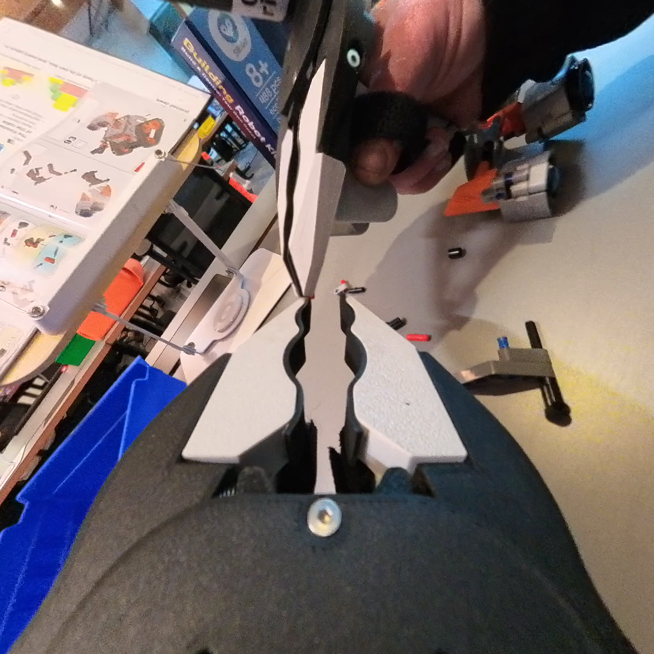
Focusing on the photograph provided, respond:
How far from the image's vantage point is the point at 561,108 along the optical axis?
18.1cm

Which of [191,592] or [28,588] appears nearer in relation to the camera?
[191,592]

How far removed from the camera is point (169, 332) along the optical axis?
554 mm

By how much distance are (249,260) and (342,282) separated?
0.819ft

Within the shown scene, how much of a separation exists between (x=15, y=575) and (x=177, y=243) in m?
1.325

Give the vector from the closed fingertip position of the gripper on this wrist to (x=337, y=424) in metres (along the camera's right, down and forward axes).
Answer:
(0.008, 0.091, 0.059)

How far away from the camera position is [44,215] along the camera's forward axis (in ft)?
0.880

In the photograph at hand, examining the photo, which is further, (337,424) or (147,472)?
(337,424)

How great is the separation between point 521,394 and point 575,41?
0.193 m

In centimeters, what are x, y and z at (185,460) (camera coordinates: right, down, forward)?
(-3.2, 3.0, 6.3)

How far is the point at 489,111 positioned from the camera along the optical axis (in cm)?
17.4

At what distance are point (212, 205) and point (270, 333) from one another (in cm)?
152.5

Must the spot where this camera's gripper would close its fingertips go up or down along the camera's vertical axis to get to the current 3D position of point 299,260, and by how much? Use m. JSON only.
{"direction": "up", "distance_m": 0.018}

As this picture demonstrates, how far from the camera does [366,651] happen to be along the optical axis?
0.036 m

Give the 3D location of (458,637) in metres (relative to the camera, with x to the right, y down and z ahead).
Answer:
(0.018, 0.042, 0.037)

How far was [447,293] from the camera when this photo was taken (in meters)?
0.205

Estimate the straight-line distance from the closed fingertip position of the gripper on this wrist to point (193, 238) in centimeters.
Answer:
144.3

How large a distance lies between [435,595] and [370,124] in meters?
0.158

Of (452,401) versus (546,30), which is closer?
(452,401)

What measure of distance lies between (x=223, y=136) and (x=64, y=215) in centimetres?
528.5

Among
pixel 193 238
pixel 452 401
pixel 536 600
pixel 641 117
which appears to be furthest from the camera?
pixel 193 238

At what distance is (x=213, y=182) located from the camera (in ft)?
4.442

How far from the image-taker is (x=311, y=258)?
135 mm

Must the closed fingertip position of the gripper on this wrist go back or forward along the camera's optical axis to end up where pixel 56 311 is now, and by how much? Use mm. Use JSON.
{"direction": "forward", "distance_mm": 88}

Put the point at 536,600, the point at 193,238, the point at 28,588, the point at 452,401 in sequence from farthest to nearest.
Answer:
the point at 193,238, the point at 28,588, the point at 452,401, the point at 536,600

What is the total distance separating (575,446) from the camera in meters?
0.126

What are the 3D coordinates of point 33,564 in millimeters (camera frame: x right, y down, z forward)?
(-272, 220, 254)
